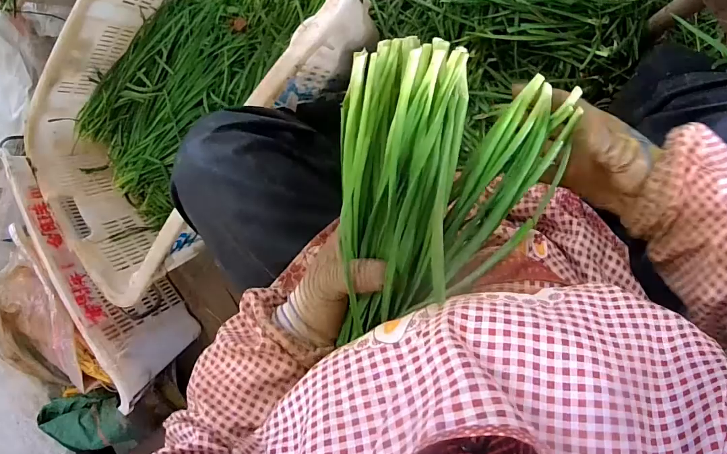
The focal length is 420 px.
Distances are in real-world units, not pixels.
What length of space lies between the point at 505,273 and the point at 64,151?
36.37 inches

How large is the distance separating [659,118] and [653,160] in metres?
0.124

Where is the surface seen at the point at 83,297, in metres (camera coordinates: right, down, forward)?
(-0.614, 0.178, 0.745)

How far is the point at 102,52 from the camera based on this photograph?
697 mm

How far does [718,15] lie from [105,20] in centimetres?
102.5

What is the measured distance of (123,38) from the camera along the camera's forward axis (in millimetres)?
707

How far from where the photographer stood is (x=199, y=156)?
0.366 metres

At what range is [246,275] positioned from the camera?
0.390 m

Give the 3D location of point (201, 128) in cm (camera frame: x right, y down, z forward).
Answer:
(-16.2, -9.0, 37.8)

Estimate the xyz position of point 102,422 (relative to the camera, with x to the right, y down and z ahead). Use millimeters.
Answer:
(-554, 430, 670)

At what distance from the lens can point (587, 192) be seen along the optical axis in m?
0.314

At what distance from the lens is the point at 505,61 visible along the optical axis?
628 millimetres

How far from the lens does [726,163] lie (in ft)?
0.808

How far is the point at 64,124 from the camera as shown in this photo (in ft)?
2.389

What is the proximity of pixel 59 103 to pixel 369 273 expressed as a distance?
32.21 inches

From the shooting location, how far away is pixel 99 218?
29.09 inches
